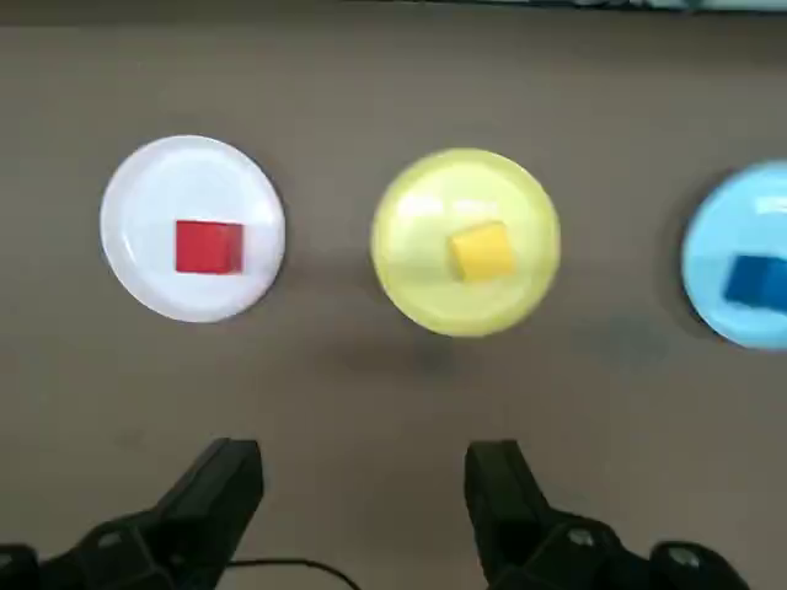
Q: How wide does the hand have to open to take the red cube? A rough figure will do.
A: 2 inches
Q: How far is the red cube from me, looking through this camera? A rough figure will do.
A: 17 inches
